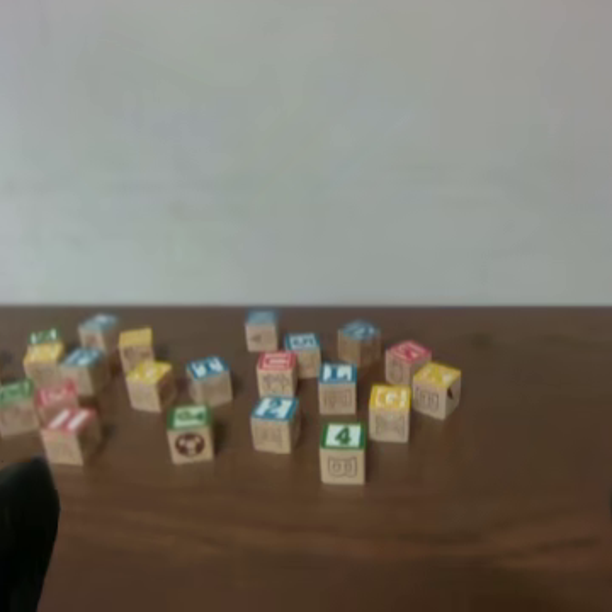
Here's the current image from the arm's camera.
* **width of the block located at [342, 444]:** 3.0 centimetres
